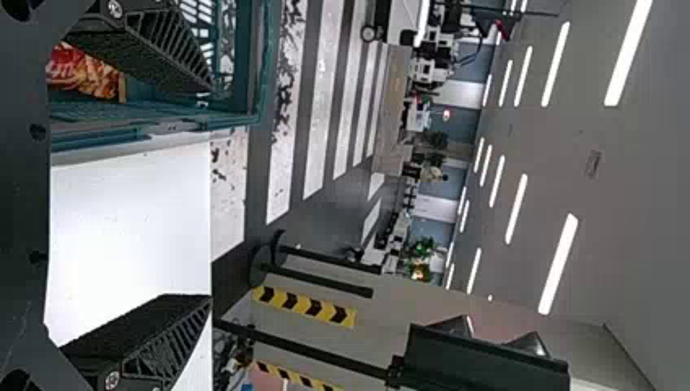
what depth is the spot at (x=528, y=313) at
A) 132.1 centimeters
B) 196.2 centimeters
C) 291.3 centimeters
C)
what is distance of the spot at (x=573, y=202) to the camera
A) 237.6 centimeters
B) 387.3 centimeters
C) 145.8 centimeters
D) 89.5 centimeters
B)
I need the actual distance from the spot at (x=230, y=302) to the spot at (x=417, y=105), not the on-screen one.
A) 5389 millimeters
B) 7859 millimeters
B)
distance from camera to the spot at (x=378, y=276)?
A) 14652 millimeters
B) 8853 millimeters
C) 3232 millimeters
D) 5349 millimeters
C)
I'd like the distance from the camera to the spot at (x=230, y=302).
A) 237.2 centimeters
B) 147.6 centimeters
A)
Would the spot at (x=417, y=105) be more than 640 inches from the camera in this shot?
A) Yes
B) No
B)
